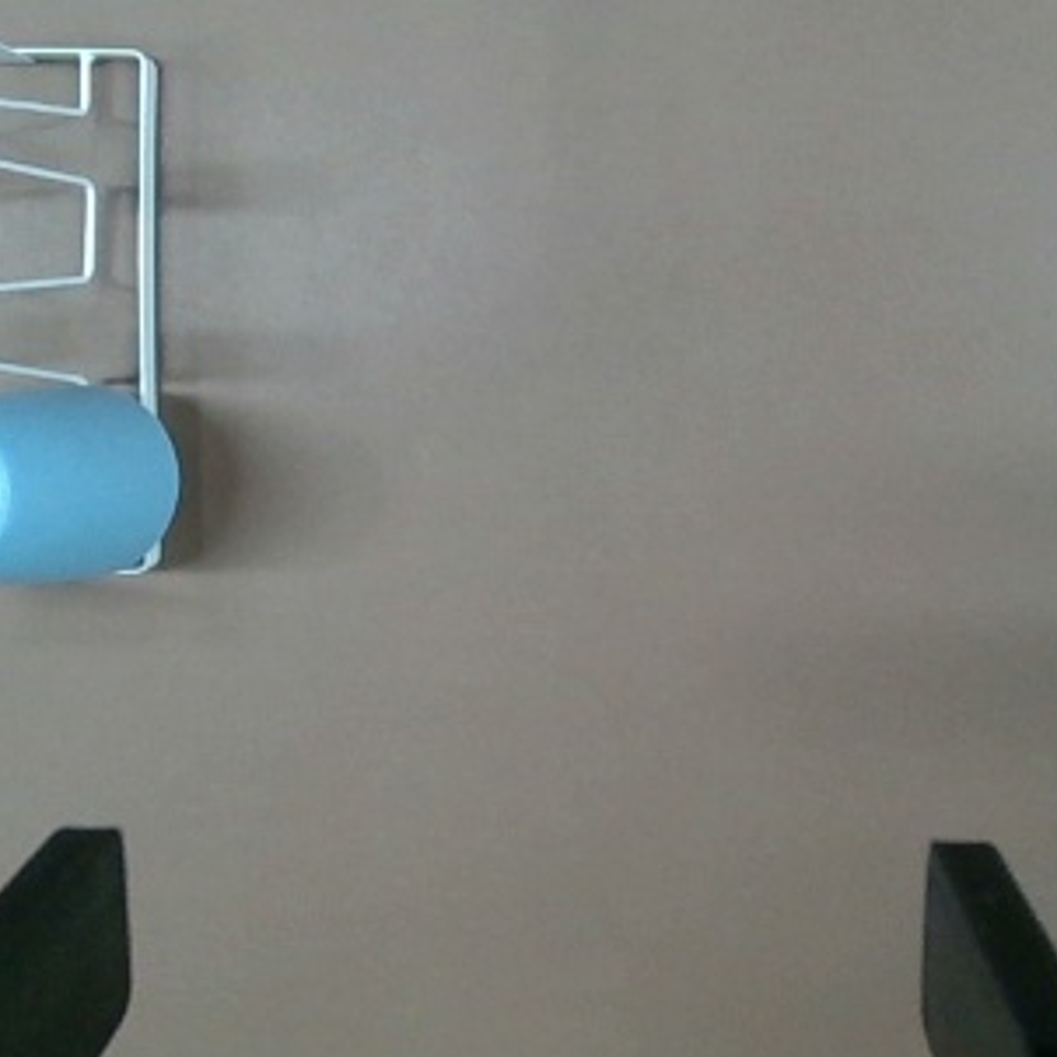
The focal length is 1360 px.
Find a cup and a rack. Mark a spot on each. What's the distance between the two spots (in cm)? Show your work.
Cup: at (26, 488), depth ≈ 45.1 cm
Rack: at (138, 218), depth ≈ 59.1 cm
Offset across the image ≈ 11.0 cm
Depth offset = 59.1 − 45.1 = 14.0 cm
Straight-line distance = √(offset across the image² + depth offset²) = √(11.0² + 14.0²) = 17.8 cm
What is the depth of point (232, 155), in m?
0.590
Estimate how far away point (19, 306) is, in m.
0.596
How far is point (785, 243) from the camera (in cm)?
58.3
